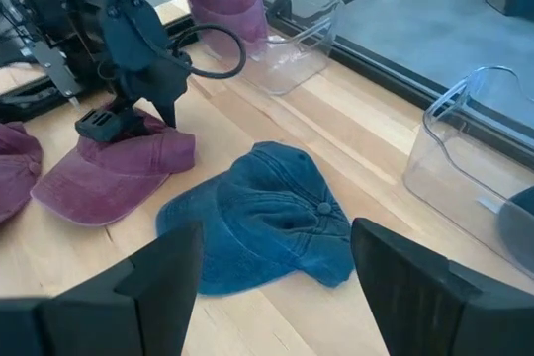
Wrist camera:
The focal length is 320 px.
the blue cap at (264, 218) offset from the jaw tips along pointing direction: 0.223 m
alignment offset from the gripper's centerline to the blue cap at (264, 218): 0.002 m to the right, 0.110 m down
